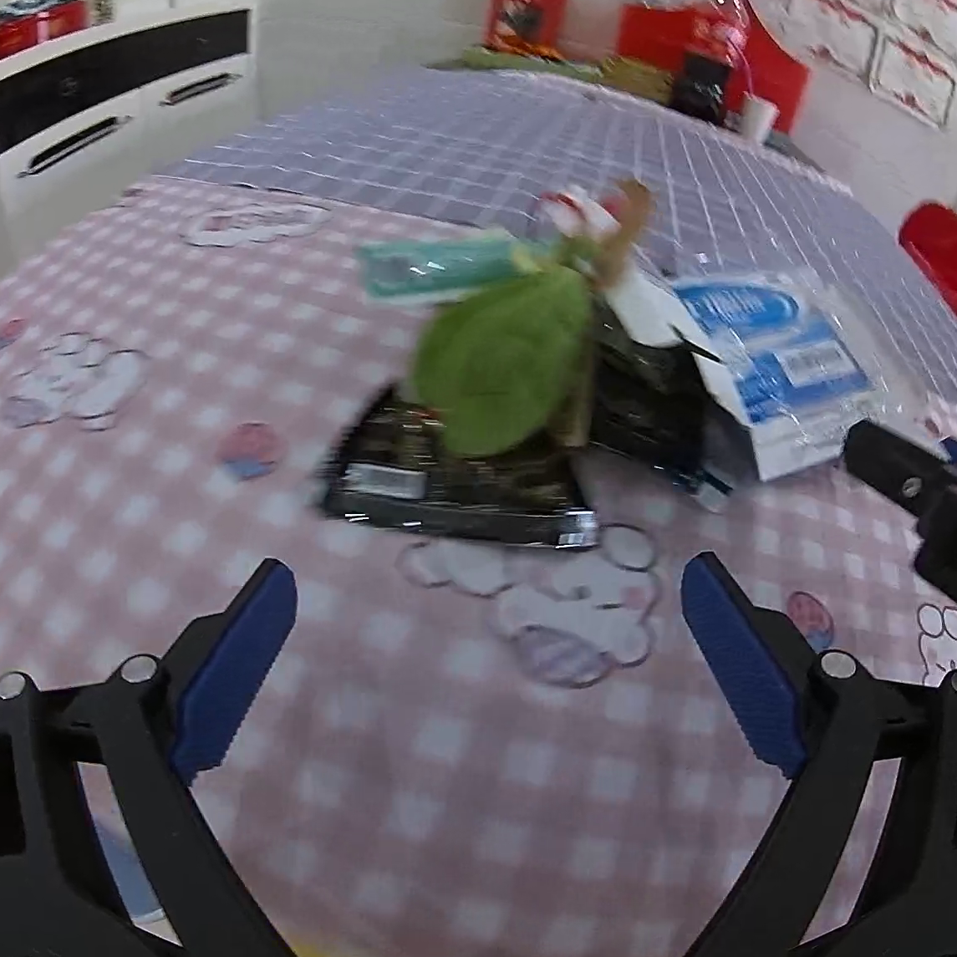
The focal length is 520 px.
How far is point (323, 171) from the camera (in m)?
0.353
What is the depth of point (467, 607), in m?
0.146
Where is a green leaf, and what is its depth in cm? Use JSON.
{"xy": [496, 362], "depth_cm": 14.5}
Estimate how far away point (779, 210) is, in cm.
48.8
